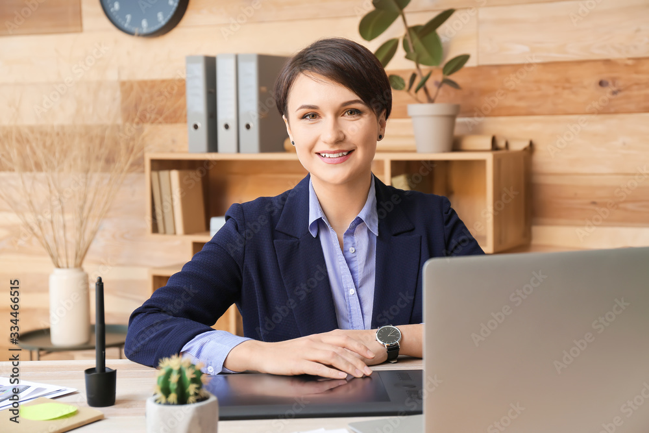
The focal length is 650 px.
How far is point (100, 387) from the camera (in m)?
0.98
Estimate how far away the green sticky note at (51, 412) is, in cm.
93.8
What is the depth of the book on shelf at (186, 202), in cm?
260.9
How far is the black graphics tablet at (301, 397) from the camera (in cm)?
99.0
